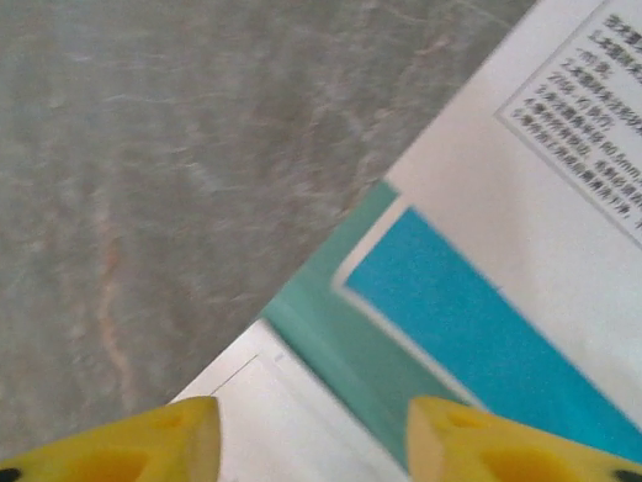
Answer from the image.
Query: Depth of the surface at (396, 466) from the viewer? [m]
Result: 0.171 metres.
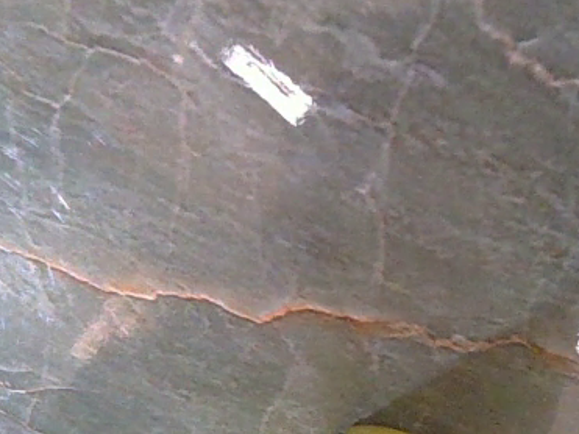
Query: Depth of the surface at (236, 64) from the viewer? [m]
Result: 0.064 metres.
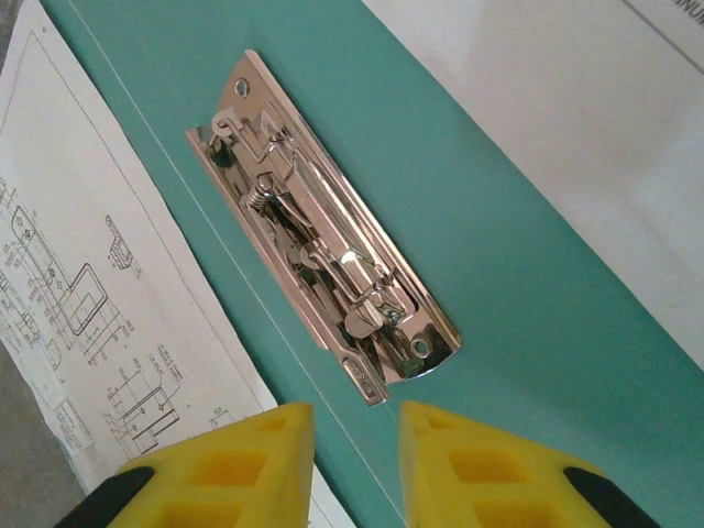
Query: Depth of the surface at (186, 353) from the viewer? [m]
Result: 0.175 metres.
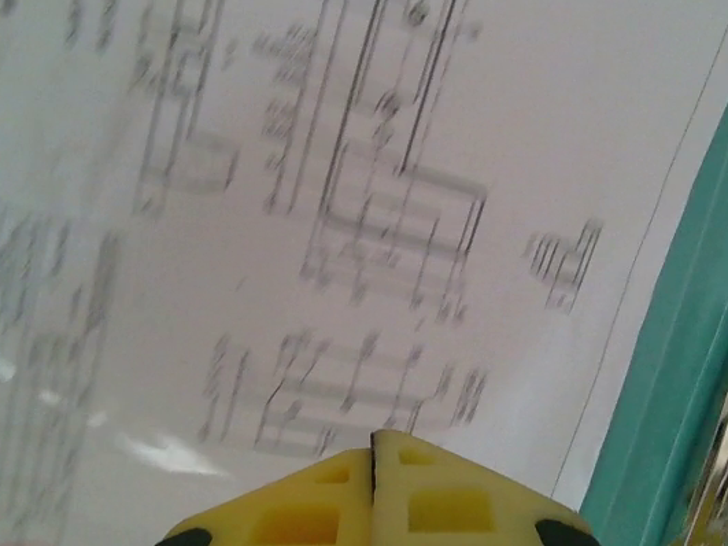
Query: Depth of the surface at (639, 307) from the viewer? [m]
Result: 0.181 metres.
